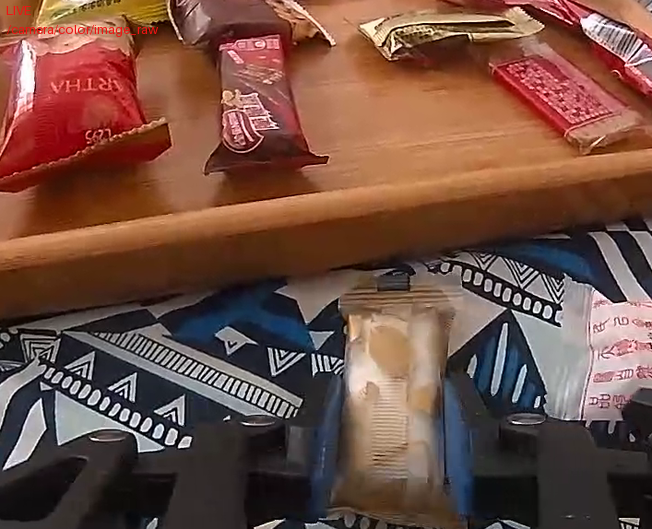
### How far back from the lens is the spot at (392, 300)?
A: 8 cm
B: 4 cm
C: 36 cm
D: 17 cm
D

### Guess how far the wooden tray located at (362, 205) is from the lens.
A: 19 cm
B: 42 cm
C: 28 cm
A

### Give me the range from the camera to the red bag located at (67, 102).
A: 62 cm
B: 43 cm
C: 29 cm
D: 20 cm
D

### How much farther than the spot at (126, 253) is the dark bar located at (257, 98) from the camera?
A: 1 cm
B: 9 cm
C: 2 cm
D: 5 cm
D

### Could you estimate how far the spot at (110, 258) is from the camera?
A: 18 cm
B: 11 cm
A

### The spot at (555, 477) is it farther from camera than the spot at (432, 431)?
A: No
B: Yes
A

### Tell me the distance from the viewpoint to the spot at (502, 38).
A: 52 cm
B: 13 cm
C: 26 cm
C

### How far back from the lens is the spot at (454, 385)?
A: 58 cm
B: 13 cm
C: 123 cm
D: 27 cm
B

